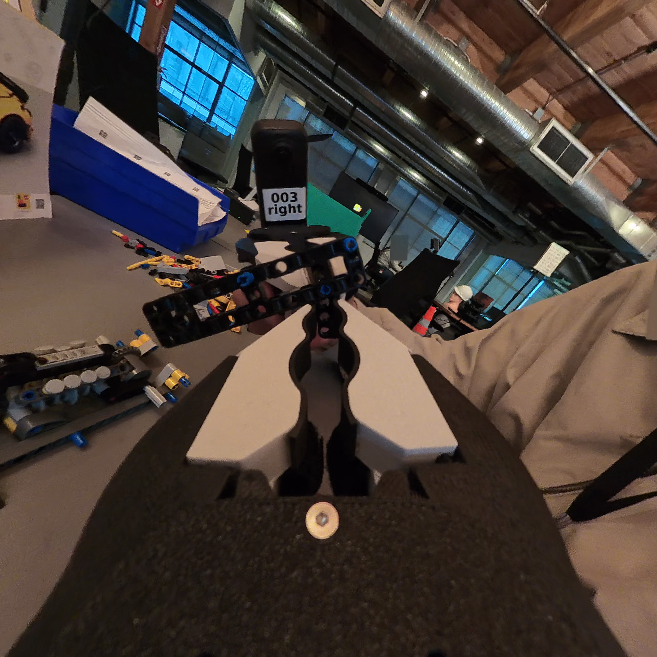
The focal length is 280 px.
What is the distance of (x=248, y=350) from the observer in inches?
3.82

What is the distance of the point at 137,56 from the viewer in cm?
110.8

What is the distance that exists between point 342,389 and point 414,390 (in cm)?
31.0

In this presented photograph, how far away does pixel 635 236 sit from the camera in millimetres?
3413

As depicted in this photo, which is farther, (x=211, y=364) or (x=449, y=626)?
(x=211, y=364)

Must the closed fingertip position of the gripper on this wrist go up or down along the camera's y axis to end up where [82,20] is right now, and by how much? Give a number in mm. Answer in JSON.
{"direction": "up", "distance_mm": 535}

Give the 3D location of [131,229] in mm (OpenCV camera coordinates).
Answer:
(-323, -163, 453)

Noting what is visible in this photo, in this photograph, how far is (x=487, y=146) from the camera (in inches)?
160.66

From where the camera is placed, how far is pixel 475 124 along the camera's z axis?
326.7 cm

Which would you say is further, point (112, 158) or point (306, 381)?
point (112, 158)

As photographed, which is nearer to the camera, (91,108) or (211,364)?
(211,364)

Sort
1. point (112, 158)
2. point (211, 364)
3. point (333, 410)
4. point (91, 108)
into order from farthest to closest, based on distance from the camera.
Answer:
point (91, 108)
point (112, 158)
point (333, 410)
point (211, 364)

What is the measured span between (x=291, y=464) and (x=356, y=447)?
0.72 inches

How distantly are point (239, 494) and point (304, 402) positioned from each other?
0.089 ft

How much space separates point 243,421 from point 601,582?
0.917 ft

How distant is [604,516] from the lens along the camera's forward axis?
21.7 centimetres

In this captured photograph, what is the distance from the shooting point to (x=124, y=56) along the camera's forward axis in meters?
1.051

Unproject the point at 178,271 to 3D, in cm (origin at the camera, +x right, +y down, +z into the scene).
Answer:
(-21.1, -8.1, 38.9)

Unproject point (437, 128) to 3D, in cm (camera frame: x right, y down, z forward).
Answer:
(175.3, -322.2, 443.3)

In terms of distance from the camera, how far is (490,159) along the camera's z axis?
434.9cm

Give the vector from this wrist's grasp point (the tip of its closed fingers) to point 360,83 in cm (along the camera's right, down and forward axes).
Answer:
(49.1, -378.6, 412.0)

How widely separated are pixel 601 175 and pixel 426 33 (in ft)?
8.996

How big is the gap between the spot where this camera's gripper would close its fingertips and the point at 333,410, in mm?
215

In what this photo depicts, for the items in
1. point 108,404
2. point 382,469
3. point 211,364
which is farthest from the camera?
point 211,364

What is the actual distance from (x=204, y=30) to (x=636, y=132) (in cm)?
621.2

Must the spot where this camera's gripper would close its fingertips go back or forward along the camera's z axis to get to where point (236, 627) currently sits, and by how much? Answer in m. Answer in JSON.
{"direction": "back", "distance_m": 0.114}

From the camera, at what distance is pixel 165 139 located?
4239 mm
